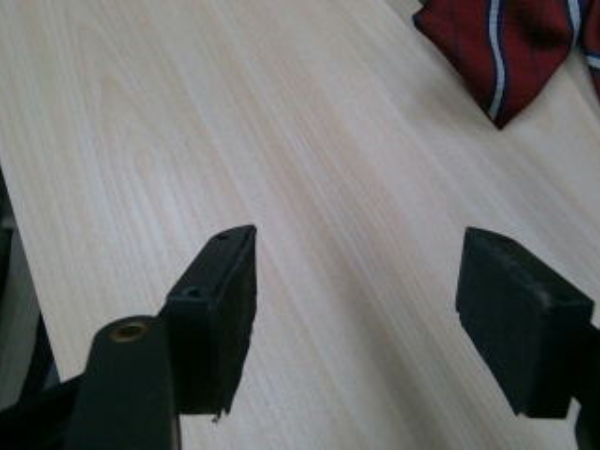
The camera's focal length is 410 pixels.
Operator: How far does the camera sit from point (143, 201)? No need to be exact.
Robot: That's 0.20 metres.
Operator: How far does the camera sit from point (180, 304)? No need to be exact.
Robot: That's 0.07 metres.
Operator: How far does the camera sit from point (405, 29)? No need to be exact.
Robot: That's 0.20 metres.
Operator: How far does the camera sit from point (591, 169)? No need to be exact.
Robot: That's 0.16 metres.
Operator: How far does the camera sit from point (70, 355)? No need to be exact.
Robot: That's 0.18 metres.
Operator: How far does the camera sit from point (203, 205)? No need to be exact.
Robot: That's 0.19 metres.
